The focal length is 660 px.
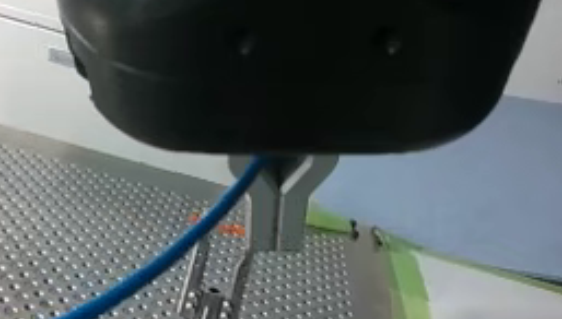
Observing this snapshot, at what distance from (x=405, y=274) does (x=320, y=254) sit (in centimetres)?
9.7

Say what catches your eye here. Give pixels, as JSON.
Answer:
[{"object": "cable", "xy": [116, 296]}]

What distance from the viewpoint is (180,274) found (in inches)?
23.39

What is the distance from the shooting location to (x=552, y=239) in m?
0.906

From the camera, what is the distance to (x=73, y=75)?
1.248 m

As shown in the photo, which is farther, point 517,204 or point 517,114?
point 517,114

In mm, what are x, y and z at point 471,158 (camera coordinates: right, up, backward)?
(290, 1, -1049)

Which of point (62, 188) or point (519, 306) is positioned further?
point (519, 306)

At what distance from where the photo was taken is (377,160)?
100.7 cm

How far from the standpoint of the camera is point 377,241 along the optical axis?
0.795 metres

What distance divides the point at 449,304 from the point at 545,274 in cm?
21.4

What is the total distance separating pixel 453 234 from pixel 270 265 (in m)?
0.326

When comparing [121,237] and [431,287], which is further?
[431,287]

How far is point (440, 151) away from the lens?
3.445 ft

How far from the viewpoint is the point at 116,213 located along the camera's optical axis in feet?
2.205

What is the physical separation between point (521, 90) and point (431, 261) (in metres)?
0.746

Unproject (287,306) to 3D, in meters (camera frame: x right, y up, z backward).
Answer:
(0.006, -0.134, -0.597)

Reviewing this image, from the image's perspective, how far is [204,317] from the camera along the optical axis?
354 millimetres
